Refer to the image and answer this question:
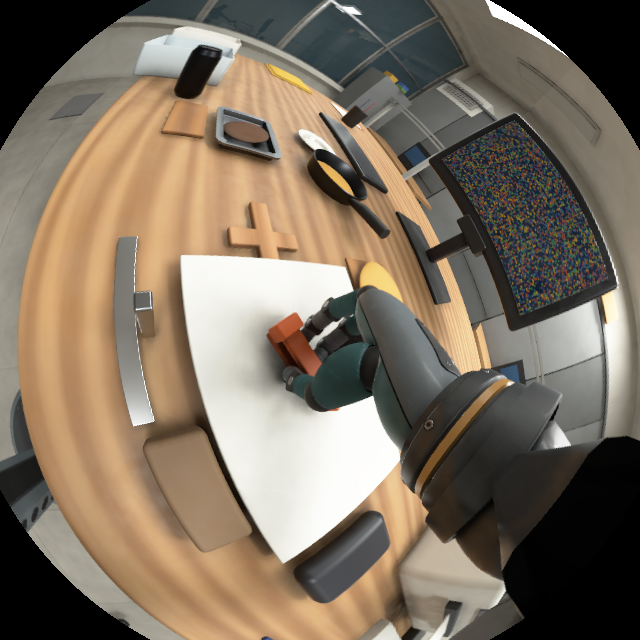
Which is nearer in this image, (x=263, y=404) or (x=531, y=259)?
(x=263, y=404)

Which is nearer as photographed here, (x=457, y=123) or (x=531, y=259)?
(x=531, y=259)

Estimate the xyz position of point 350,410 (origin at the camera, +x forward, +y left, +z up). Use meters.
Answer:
(0.228, -0.034, -0.101)

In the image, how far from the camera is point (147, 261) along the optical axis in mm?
146

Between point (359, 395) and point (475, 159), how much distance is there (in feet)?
2.52

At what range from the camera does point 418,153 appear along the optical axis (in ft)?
6.96

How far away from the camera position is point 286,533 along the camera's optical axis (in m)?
0.13

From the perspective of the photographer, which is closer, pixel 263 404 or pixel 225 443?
pixel 225 443

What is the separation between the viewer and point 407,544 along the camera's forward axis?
230 millimetres

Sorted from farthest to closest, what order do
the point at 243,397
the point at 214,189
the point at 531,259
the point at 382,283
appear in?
the point at 531,259 > the point at 382,283 > the point at 214,189 > the point at 243,397

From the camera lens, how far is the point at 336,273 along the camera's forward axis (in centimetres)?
28.7

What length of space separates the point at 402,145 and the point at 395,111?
1.976ft

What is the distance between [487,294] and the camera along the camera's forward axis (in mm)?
2031

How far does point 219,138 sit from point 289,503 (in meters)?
0.45

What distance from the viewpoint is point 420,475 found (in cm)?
5.3

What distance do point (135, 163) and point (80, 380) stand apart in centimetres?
24.1

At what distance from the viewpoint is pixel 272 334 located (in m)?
0.17

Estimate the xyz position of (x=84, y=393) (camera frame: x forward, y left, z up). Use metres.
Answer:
(0.085, 0.172, -0.054)

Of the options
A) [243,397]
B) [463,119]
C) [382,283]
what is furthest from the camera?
[463,119]

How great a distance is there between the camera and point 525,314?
16.14 inches

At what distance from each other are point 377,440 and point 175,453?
22.8 cm

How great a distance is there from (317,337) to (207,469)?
16.3 centimetres

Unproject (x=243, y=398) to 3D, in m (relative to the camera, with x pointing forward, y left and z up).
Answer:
(0.157, 0.060, -0.062)
